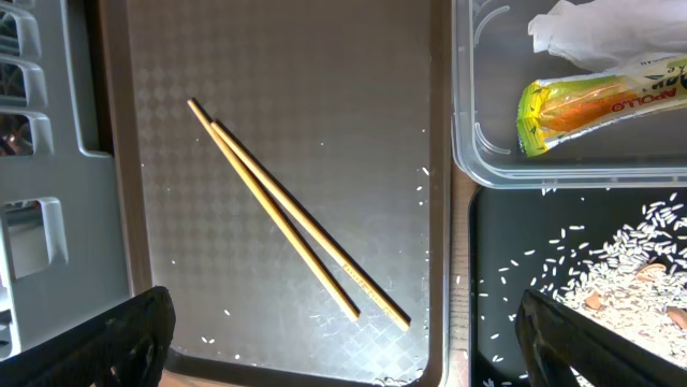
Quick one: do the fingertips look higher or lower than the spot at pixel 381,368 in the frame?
Higher.
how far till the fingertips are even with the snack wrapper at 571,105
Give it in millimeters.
150 mm.
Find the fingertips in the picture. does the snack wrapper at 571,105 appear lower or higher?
Higher.
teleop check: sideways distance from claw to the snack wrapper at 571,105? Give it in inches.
Right: 6 in.
